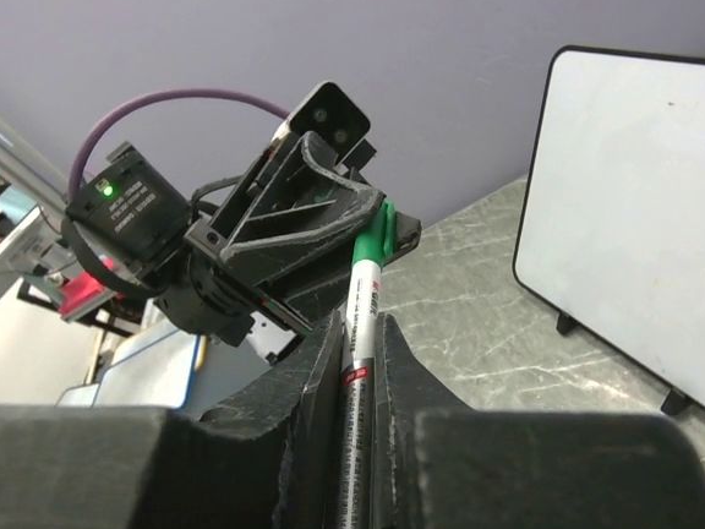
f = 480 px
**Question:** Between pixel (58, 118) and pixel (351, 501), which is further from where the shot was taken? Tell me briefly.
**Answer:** Pixel (58, 118), it's more distant.

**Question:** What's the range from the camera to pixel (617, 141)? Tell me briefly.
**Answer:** Roughly 469 mm from the viewpoint.

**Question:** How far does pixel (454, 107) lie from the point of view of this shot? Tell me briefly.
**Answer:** Its depth is about 767 mm.

